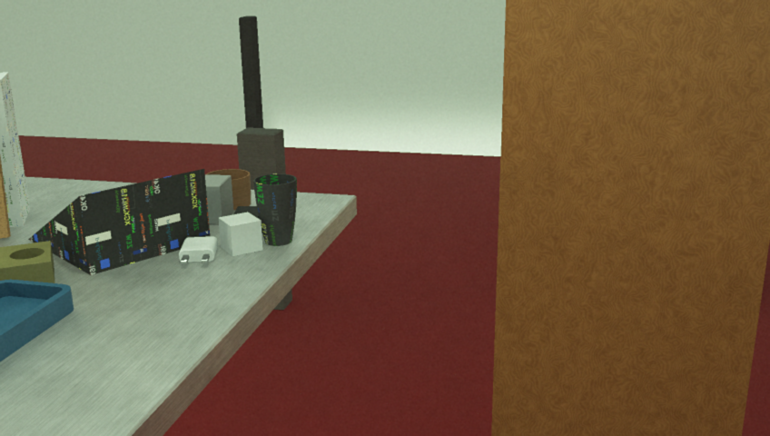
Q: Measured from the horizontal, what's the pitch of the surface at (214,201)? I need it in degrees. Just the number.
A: 90
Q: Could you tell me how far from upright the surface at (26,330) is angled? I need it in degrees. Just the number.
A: 0
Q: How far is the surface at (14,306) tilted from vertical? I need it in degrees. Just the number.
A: 90
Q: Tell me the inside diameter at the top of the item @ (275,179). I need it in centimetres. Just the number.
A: 5
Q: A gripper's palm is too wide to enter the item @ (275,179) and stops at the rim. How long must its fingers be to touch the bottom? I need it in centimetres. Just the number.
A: 7
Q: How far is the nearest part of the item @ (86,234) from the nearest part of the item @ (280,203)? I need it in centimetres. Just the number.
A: 6
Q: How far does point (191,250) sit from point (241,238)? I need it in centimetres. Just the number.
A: 6
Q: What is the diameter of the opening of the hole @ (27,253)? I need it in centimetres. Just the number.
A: 3
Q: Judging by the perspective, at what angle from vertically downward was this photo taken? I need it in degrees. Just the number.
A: 72
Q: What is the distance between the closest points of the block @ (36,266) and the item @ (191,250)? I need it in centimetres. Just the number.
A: 13
